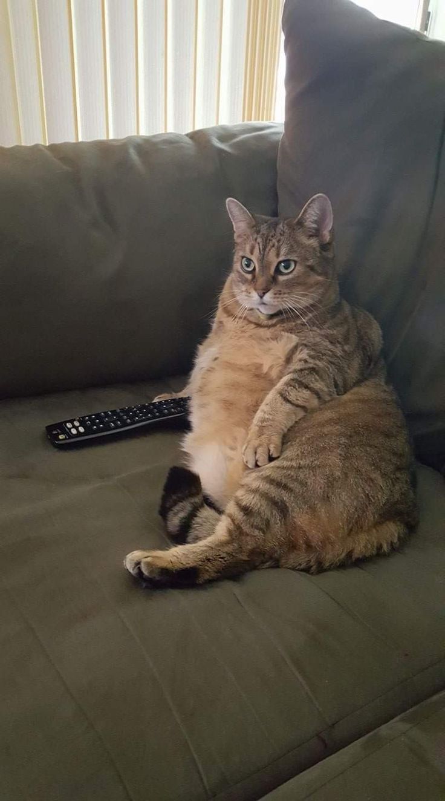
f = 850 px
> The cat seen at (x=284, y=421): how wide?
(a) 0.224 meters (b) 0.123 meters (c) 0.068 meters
a
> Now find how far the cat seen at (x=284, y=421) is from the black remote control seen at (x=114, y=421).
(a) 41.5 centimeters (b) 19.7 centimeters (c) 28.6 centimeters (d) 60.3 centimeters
b
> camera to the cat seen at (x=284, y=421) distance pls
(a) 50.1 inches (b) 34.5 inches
b
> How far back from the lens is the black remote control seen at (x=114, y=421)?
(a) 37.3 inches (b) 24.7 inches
a
